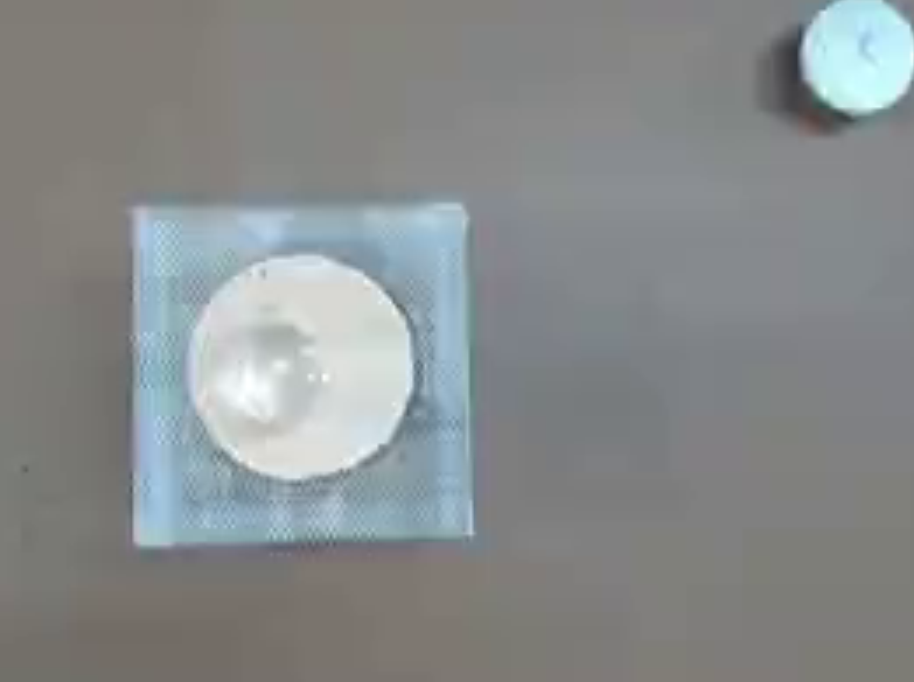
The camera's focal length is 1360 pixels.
the round tan disc - width (inches) ... 3.2
